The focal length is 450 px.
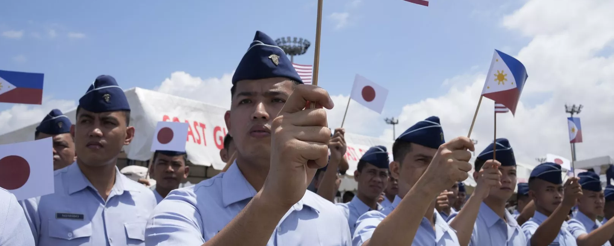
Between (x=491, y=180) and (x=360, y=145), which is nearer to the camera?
(x=491, y=180)

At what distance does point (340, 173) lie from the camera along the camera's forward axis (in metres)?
7.23

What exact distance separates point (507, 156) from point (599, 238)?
155cm

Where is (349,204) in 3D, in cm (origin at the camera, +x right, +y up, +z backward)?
(52, -99, -548)

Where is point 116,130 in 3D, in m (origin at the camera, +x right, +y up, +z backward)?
(-1.39, -0.06, -3.35)

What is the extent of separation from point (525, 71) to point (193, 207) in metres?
2.84

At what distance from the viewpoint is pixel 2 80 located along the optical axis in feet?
14.8

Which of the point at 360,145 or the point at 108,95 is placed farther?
the point at 360,145

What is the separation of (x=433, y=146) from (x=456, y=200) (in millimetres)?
5099

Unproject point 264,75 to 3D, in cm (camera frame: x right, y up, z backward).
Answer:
(-18, 20, -195)

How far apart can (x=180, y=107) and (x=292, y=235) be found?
277 inches

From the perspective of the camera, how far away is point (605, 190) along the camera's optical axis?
23.4ft

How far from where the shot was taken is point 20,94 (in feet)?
15.1

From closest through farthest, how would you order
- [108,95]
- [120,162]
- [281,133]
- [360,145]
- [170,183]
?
[281,133], [108,95], [170,183], [120,162], [360,145]

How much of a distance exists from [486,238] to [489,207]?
0.44 m

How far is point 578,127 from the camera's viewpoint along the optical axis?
686 centimetres

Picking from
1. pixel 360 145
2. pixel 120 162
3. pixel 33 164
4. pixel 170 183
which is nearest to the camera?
pixel 33 164

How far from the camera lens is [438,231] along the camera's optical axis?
3056 millimetres

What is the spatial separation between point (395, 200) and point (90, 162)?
7.09 ft

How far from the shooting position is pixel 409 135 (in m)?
3.26

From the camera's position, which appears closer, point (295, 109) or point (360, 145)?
point (295, 109)

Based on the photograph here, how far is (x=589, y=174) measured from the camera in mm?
6066

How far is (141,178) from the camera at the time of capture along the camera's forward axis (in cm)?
686
